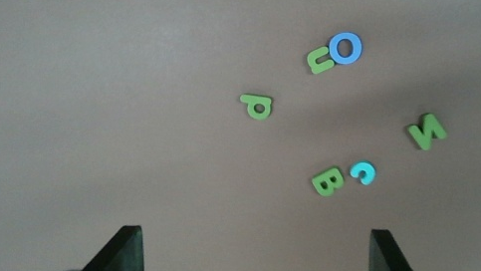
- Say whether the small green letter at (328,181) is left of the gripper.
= Nope
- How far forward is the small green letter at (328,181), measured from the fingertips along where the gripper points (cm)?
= 25.1
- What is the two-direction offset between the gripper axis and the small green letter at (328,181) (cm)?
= right: 6.1, down: 4.7
